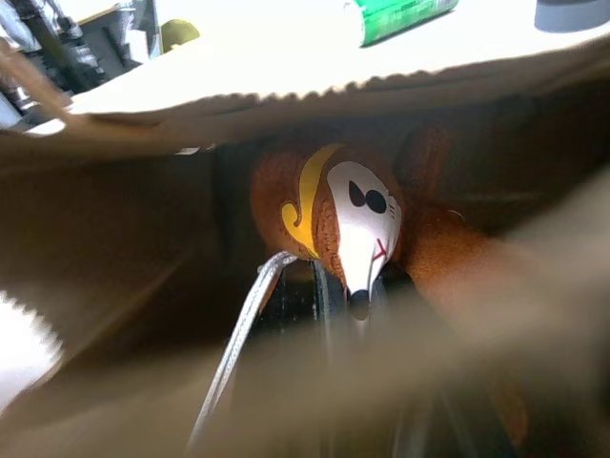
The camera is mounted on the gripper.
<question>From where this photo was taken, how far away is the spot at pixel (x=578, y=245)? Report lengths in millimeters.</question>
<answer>That's 93 millimeters.</answer>
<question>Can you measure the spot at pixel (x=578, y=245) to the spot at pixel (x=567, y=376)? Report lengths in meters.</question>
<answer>Approximately 0.04 meters.</answer>
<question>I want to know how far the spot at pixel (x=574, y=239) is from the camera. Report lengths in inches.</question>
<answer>It's 4 inches away.</answer>
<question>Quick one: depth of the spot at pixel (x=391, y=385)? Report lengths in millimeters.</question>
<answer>I'd say 51 millimeters.</answer>
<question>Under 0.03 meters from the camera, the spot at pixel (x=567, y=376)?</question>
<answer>no</answer>
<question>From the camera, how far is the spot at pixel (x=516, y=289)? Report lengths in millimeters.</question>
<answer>91 millimeters.</answer>
